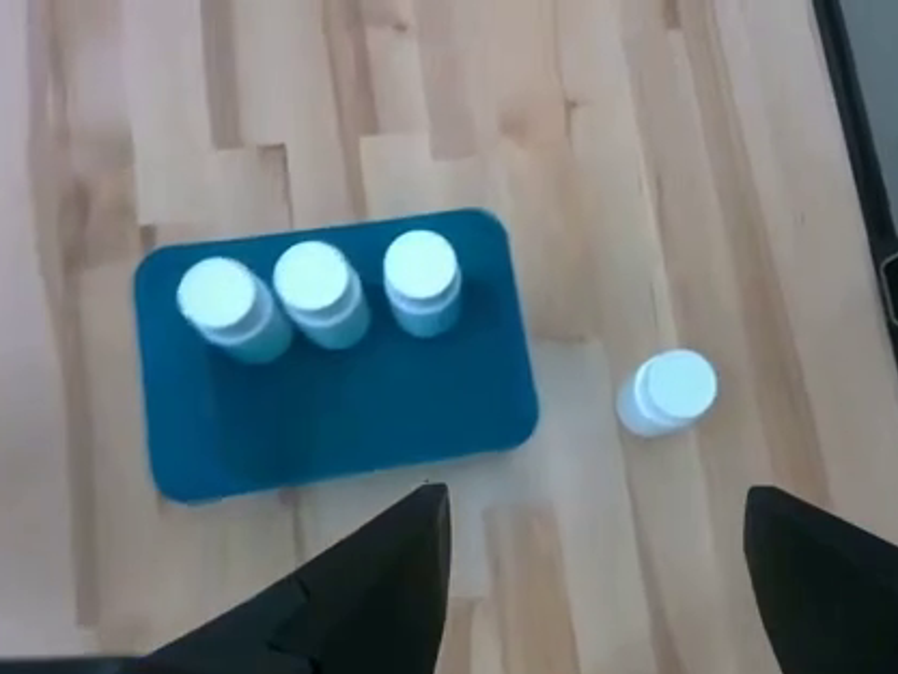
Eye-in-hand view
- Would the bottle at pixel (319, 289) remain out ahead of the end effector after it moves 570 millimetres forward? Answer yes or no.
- No
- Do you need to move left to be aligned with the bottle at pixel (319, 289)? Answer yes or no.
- Yes
